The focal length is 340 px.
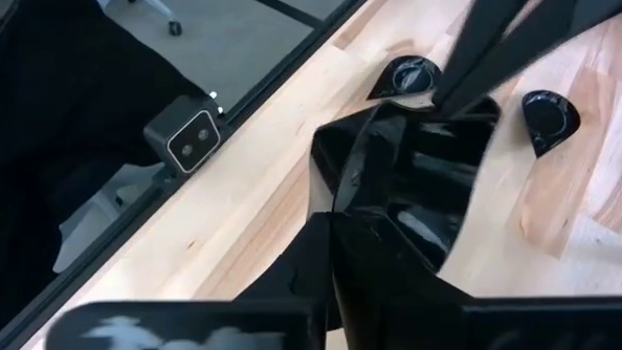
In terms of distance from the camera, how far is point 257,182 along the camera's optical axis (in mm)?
285

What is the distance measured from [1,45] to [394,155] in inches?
28.04

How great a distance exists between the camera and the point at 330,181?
113 millimetres

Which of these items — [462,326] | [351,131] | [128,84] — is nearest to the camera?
[462,326]

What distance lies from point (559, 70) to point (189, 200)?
0.38 m

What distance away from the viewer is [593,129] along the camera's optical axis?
0.31 m

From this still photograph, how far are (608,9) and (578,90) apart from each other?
0.32 meters

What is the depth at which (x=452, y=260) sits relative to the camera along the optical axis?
0.840 feet

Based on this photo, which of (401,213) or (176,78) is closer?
(401,213)

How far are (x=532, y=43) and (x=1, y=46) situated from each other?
0.74 metres

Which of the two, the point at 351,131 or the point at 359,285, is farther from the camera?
the point at 351,131

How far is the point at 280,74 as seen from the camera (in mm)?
343

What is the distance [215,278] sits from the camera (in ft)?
0.81

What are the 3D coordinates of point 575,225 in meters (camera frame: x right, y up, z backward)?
(0.208, -0.040, -0.270)

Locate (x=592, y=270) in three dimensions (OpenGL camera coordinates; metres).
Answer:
(0.208, -0.071, -0.254)

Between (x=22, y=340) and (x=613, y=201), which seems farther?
(x=613, y=201)

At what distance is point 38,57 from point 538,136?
74.2cm

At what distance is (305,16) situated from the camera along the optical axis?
5.534ft

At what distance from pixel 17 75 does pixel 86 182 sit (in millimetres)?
216

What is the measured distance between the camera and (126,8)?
171.5cm

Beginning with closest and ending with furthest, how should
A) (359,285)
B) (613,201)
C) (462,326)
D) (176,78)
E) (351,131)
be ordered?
1. (462,326)
2. (359,285)
3. (351,131)
4. (613,201)
5. (176,78)

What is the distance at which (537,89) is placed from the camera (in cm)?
33.5

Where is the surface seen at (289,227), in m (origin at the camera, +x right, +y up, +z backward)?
(-0.017, -0.041, -0.267)
